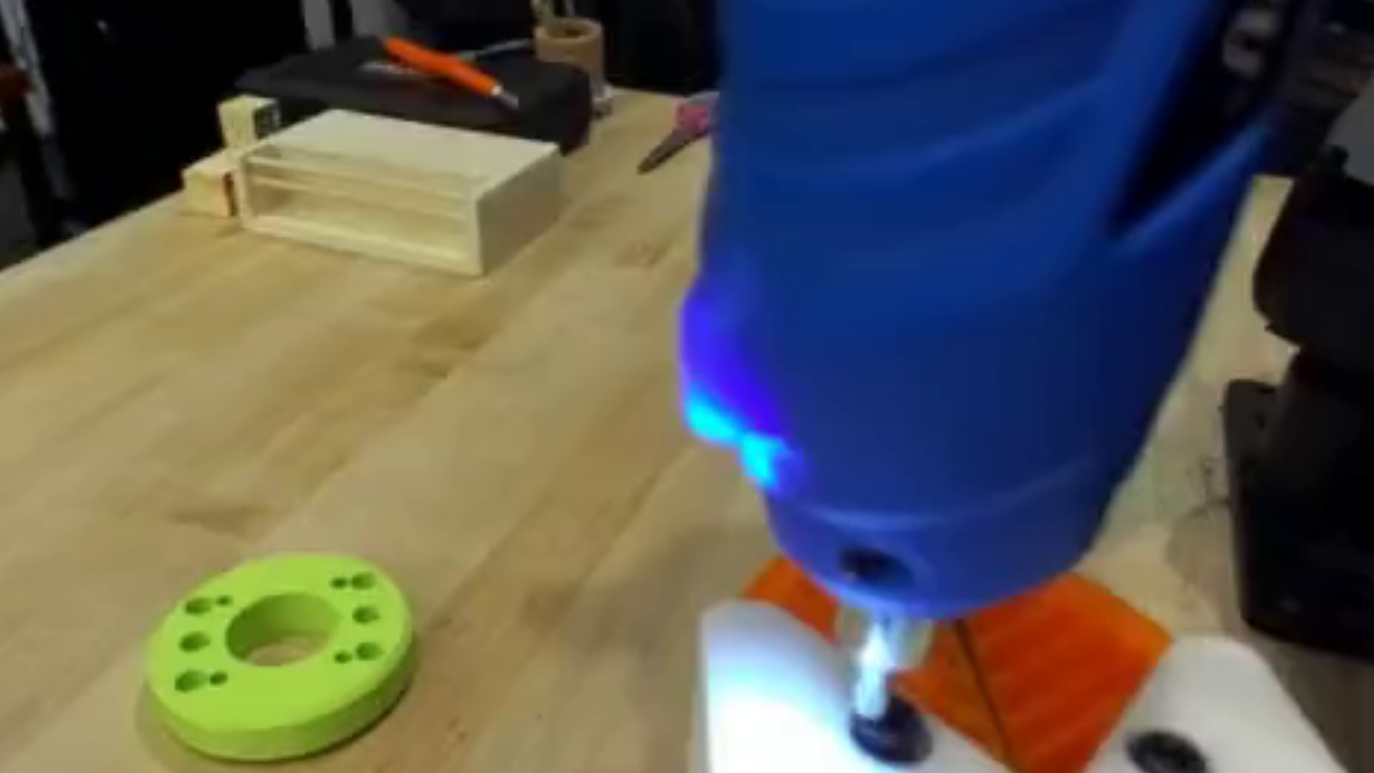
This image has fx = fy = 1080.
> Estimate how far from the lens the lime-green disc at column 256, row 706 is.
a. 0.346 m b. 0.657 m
a.
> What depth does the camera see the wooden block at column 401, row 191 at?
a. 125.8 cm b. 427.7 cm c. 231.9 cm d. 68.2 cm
d.
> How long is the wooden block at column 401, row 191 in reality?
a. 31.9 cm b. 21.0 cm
b.
